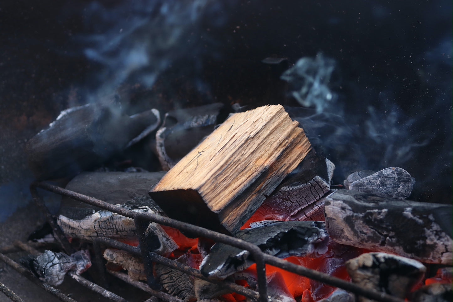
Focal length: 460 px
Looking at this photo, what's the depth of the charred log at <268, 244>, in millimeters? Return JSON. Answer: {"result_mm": 268}
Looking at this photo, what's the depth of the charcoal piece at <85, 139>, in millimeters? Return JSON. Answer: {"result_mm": 353}
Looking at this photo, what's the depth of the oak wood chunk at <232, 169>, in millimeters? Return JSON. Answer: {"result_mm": 286}
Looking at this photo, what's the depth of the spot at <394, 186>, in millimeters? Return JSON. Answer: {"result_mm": 298}
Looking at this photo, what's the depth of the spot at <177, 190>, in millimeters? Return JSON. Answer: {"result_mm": 275}
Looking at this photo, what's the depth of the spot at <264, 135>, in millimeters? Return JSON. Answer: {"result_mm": 300}
